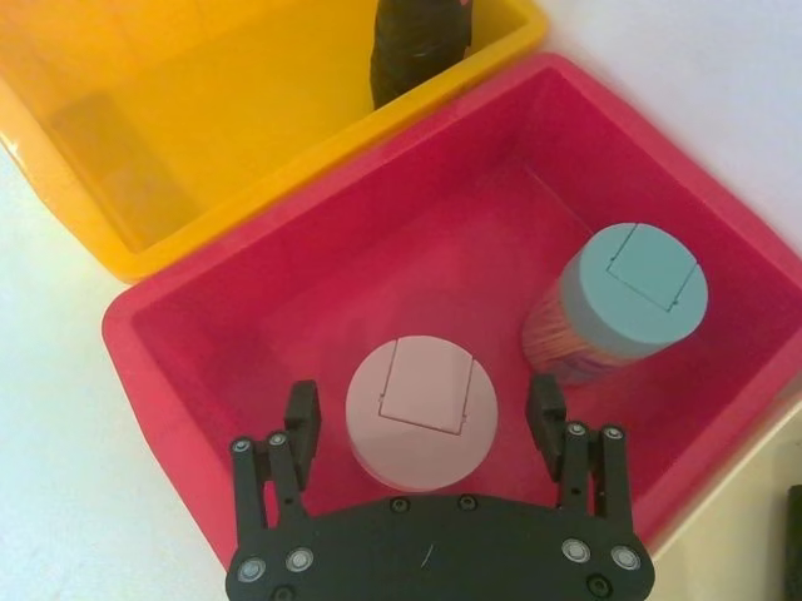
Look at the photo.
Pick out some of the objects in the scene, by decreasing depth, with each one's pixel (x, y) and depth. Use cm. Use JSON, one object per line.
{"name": "yellow plastic bin", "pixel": [151, 129], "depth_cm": 28.5}
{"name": "red plastic bin", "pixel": [454, 226], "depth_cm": 27.5}
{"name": "black object", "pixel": [415, 40], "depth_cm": 23.1}
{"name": "yellow plastic bin", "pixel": [729, 545], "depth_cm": 22.3}
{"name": "blue lidded container", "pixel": [634, 291], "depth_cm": 17.8}
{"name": "black object", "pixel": [422, 547], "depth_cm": 8.9}

